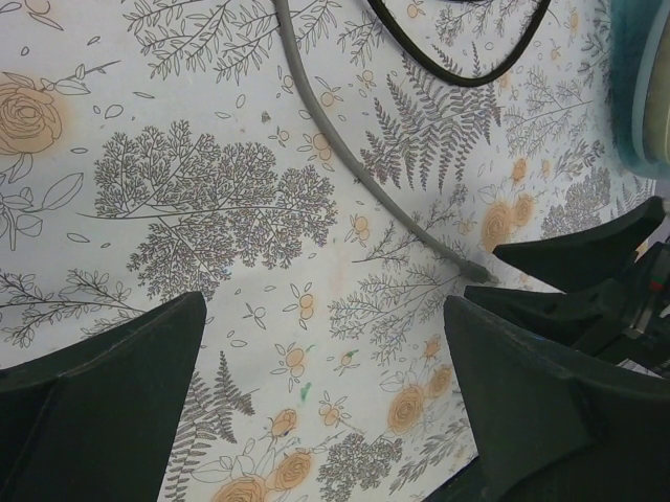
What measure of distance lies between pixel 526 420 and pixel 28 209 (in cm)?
19.0

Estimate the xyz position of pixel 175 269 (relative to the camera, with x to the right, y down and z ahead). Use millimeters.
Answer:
(-75, 7, 204)

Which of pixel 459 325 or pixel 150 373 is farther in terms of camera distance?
pixel 459 325

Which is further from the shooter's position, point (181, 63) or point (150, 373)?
point (181, 63)

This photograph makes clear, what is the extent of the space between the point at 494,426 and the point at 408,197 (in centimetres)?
20.1

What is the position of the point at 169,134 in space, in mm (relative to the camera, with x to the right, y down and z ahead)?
(-74, -56, 191)

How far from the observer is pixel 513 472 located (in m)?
0.096

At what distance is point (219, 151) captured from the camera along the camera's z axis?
0.675ft

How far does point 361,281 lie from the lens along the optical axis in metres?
0.277

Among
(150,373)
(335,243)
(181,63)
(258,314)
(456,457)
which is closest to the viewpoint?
(150,373)

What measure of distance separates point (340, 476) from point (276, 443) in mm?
73

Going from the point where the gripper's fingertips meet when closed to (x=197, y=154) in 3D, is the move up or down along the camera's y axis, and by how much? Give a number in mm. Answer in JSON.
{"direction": "up", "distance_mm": 67}

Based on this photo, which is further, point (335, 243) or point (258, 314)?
point (335, 243)

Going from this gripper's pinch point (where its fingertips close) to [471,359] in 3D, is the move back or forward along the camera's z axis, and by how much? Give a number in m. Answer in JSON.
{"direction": "back", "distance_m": 0.027}

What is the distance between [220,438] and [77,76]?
0.197 m

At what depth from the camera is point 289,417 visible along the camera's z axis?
26.3cm

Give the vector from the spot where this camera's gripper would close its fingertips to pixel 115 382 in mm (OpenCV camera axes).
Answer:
(-45, 10, -60)

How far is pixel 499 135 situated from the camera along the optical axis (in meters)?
0.334

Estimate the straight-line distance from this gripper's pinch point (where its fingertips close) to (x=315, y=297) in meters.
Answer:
0.109

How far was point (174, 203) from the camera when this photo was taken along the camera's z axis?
19.8 cm

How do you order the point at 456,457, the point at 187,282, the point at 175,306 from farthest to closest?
the point at 456,457 → the point at 187,282 → the point at 175,306

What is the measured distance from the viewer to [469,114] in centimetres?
30.8

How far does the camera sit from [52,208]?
0.557 feet

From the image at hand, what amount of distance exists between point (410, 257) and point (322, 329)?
0.086 metres

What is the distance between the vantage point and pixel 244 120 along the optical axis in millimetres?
210

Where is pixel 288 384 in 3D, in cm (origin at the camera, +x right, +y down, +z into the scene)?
(-2.4, 8.2, 25.8)

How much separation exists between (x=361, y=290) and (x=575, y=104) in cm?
29.8
